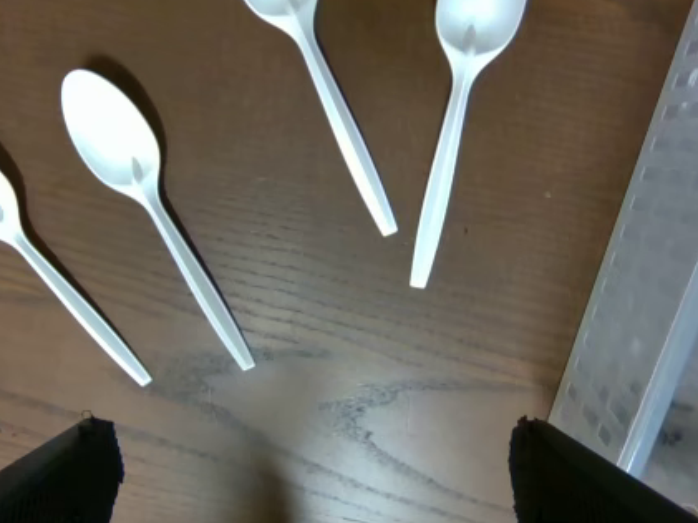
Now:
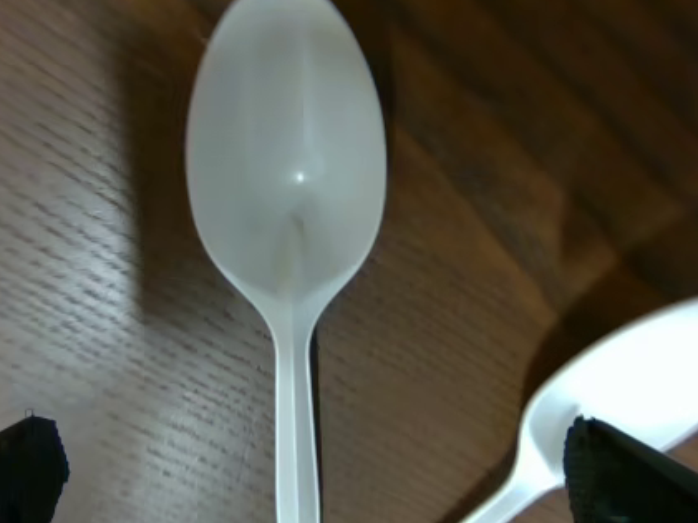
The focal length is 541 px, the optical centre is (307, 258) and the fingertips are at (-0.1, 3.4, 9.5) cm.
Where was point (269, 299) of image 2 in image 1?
[283, 17]
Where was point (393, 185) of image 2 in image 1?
out of view
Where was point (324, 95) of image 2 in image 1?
out of view
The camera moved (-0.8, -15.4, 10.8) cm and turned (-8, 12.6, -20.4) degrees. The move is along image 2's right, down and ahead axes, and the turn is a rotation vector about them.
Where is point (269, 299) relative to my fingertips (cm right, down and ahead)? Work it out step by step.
Same point in image 1: (283, 17)
Lens distortion: small
Without the rotation = (283, 17) rotated by (8, -12.6, 20.4) degrees = (266, -99)
Parallax in y = -99 - 299 = -398 px
Pixels from centre = -99 - 258 = -357 px
Depth = (focal length * move down - pixels from centre * move ahead) / parallax = (541 * (-15.4) - (-357) * 10.8) / (-398) = (-8331.4 - (-3855.6)) / (-398) = -4475.8 / (-398) = 11.2 cm
Right of the camera = (x - centre x) * depth / focal length = (269 - 307) * 11.2 / 541 = -0.8 cm
Down from the camera = (y - centre y) * depth / focal length = (299 - 258) * 11.2 / 541 = 0.8 cm
From the fingertips = (right, down, depth) - fingertips = (-0.8, 0.8, 11.2) - (-0.1, 3.4, 9.5) = (-0.7, -2.6, 1.7) cm
Would closing now pinch that exact spot? no
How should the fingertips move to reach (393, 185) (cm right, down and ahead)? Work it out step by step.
Same point in image 1: out of view, so can't triangulate
Depth ~ 11.3 cm
Right of the camera = (x - centre x) * depth / focal length = (393 - 307) * 11.3 / 541 = 1.8 cm
Down from the camera = (y - centre y) * depth / focal length = (185 - 258) * 11.3 / 541 = -1.5 cm
From the fingertips = (right, down, depth) - fingertips = (1.8, -1.5, 11.3) - (-0.1, 3.4, 9.5) = (1.9, -4.9, 1.8) cm
Would closing now pinch that exact spot? no
